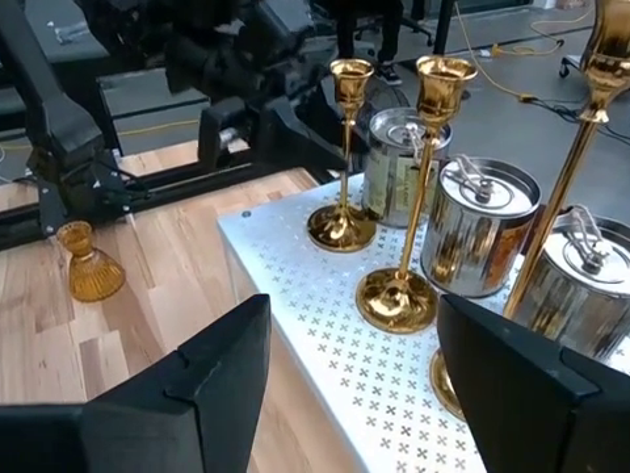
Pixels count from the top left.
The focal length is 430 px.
Range to the point at (345, 443)? Measure in m. Roughly is fine. 0.27 m
If I'm looking through this camera, how far away is the point at (218, 80)? Measure in m. Roughly is fine. 0.35 m
What's the distance between the point at (349, 54) and the point at (421, 267)? Measure in m. Roughly is fine. 2.92 m
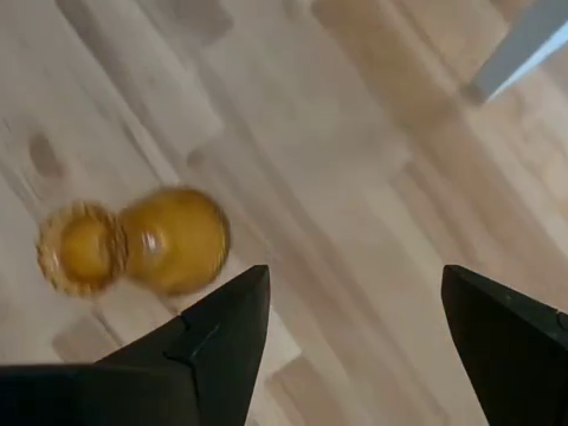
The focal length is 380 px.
Range to the point at (530, 185)? Measure in m. Roughly is fine. 0.21 m
If I'm looking through this camera, how far away is the point at (334, 156)? Measure in m. Roughly is fine. 0.23 m
What's the distance between the point at (316, 76) and the point at (60, 246)? Measure in m. Roughly is fine. 0.16 m
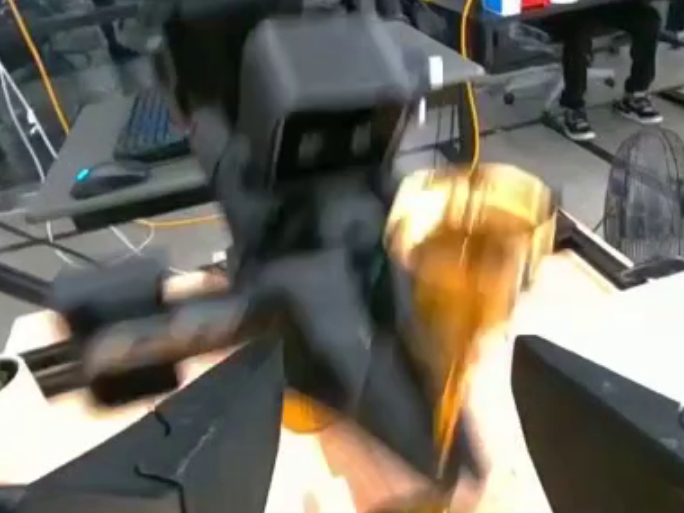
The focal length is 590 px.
Range to the point at (252, 288)? Measure in m. Roughly is fine. 0.18 m
If I'm looking through this camera, how far away is the point at (40, 83)? Measure in m. Roughly is fine. 3.30 m
What's the distance between the point at (508, 472) and the point at (256, 456)? Measure in m. Roughly is fine. 0.44 m
